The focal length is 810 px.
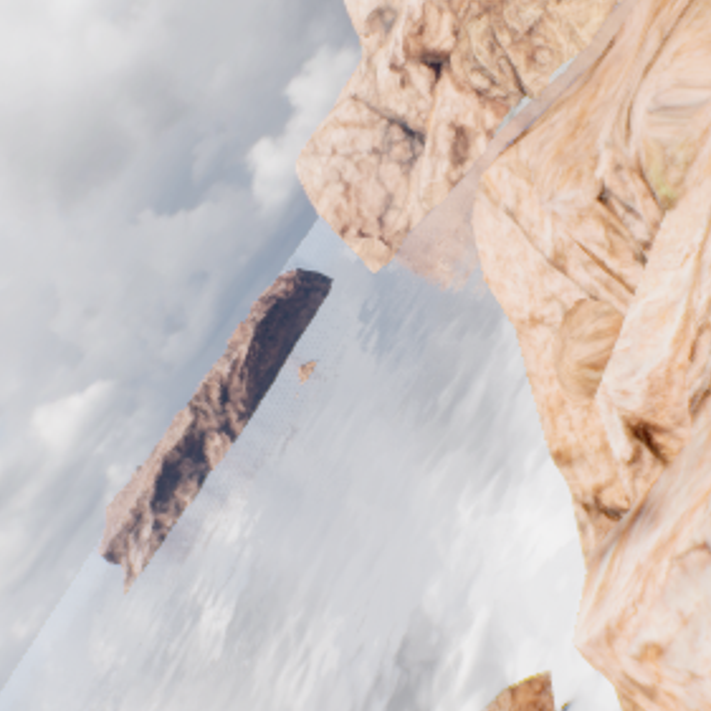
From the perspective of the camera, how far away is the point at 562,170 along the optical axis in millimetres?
25448

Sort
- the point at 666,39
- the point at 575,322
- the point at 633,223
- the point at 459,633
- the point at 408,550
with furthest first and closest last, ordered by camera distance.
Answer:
the point at 408,550
the point at 459,633
the point at 575,322
the point at 633,223
the point at 666,39

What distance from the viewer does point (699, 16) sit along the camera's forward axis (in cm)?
1773

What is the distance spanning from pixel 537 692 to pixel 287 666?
1677 inches

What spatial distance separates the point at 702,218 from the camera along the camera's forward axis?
1656 cm

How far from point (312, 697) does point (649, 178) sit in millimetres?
62499

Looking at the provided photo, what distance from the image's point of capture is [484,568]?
5710 cm

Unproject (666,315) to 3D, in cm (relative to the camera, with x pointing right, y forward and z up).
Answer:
(657, 1663, 88)

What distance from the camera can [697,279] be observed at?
52.8ft

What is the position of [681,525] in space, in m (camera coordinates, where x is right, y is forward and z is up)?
(3.61, 8.82, -1.84)

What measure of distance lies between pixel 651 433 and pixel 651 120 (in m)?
7.28

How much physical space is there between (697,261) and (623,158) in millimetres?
6037

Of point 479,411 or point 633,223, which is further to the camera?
point 479,411

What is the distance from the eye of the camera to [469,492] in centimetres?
6661

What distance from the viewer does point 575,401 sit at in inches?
1392

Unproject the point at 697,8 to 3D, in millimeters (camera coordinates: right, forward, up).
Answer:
(7903, 17889, 7984)

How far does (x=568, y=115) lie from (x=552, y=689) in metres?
30.5

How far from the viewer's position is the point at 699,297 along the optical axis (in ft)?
51.9

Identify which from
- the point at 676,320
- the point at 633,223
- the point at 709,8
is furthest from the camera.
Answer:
the point at 633,223

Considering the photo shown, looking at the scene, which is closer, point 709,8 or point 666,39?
point 709,8

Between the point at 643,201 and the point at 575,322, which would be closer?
the point at 643,201

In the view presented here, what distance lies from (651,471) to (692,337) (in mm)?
2900

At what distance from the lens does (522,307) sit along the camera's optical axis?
3595cm
